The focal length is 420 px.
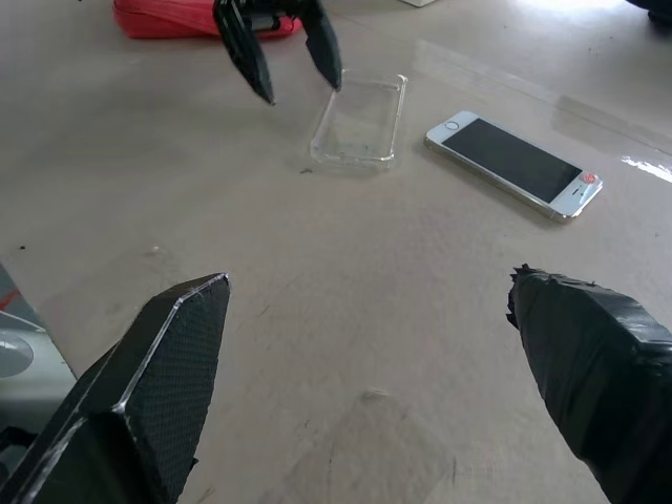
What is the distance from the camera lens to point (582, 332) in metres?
0.073

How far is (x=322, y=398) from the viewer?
7.60 inches

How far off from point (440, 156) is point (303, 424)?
0.680 feet

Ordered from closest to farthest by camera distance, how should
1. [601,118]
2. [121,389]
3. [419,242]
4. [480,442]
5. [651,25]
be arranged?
[121,389] < [480,442] < [419,242] < [601,118] < [651,25]

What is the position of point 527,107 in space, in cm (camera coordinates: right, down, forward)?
(15.9, -11.6, 33.1)

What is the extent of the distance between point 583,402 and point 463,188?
224 mm

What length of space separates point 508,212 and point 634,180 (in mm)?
95

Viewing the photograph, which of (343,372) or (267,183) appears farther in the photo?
(267,183)

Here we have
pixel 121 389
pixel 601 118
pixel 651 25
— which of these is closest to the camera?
pixel 121 389

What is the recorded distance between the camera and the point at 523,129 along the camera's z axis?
312 millimetres

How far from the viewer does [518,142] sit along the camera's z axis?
300 millimetres

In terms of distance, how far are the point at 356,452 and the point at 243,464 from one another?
4.9 centimetres

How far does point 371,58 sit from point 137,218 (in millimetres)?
256

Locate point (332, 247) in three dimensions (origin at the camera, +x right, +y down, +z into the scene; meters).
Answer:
(0.001, -0.003, 0.249)

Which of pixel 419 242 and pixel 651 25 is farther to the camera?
pixel 651 25

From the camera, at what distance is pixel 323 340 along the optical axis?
21.1 cm

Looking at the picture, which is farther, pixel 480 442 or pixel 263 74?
pixel 263 74

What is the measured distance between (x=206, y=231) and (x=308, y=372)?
11.4 centimetres

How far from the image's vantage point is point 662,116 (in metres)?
0.318

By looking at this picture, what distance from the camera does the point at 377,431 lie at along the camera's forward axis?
184 millimetres

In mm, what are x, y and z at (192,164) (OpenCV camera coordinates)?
(-100, -63, 299)

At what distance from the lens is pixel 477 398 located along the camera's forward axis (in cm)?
19.0

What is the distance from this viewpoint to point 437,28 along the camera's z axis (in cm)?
42.4
